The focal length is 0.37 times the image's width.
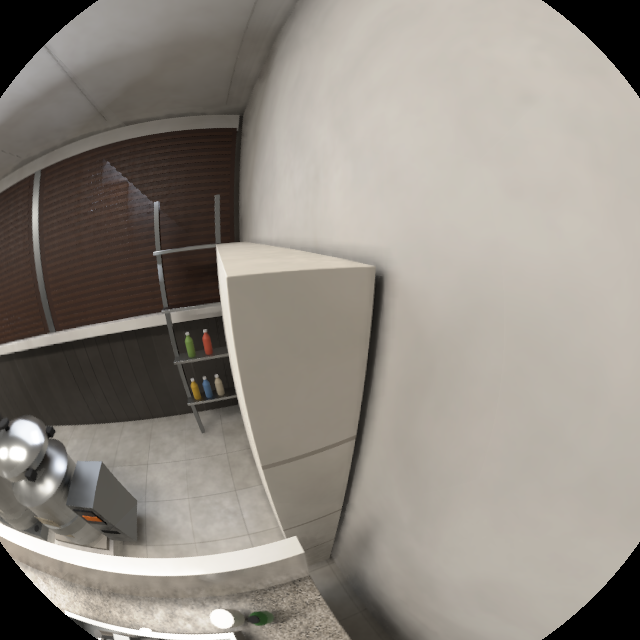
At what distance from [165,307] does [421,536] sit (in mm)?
2052

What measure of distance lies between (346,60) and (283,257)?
520 mm

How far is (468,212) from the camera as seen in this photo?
0.709 ft

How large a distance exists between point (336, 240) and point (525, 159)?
0.412 meters

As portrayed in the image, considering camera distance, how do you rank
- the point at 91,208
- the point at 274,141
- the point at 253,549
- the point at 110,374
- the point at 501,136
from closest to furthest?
the point at 501,136 < the point at 253,549 < the point at 274,141 < the point at 91,208 < the point at 110,374

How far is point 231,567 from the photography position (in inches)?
10.82

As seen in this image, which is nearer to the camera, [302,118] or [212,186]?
[302,118]

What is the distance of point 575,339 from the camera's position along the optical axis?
0.124 metres

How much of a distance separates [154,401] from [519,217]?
311.0 cm

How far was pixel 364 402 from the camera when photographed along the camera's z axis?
0.494m

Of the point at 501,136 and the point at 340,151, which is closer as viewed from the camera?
the point at 501,136

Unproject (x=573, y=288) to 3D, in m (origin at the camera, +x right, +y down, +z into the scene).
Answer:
(0.231, -0.029, 0.122)

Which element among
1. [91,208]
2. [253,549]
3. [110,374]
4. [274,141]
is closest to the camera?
[253,549]

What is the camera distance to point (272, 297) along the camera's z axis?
1.015 ft

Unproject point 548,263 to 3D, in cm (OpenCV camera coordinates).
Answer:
(21.7, -5.4, 14.3)

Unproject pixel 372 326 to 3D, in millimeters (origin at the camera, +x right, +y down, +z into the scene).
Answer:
(99, 12, 433)

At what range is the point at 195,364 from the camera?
7.446 ft

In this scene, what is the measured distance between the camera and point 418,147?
25.0 cm

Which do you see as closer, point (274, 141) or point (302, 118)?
point (302, 118)

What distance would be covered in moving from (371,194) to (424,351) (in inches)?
11.00

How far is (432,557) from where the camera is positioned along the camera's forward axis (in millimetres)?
280

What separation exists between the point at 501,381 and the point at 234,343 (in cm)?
34.3

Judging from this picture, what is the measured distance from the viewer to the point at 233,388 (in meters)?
2.163
